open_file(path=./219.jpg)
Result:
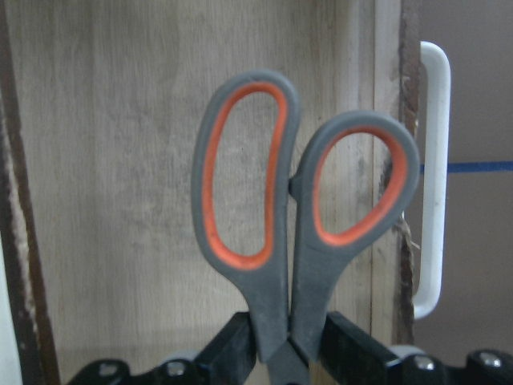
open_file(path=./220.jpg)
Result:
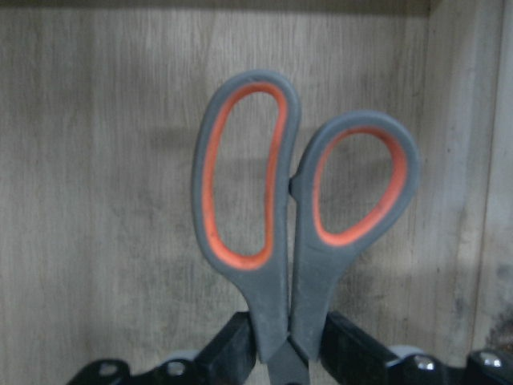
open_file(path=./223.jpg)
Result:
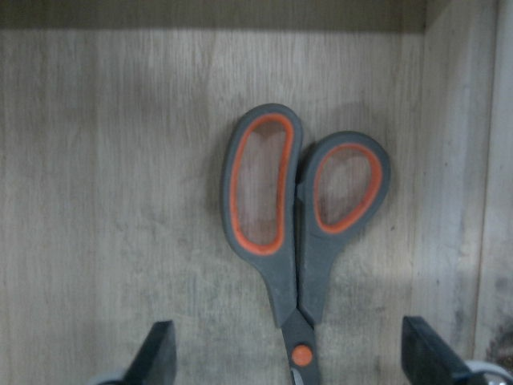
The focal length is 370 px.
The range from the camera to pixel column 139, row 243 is 178 mm.
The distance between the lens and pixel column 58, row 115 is 171 mm.
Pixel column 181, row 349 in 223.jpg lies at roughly 185 mm from the camera.
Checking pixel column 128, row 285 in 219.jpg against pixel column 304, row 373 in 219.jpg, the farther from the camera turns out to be pixel column 128, row 285 in 219.jpg.
